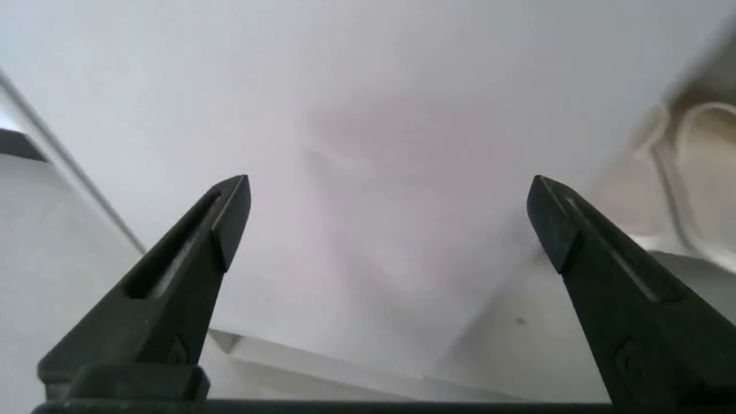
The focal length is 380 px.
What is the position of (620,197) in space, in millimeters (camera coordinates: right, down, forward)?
(203, -7, 298)

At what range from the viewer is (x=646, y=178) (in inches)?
11.95

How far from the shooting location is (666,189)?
29.4 centimetres

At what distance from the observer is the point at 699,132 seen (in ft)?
0.88

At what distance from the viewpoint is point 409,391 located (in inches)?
16.30

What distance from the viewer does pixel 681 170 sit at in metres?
0.28

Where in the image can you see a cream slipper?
[702,150]

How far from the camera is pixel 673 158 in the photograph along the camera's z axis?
0.947ft

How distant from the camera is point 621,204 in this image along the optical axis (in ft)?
0.97

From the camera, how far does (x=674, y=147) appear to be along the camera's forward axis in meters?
0.29
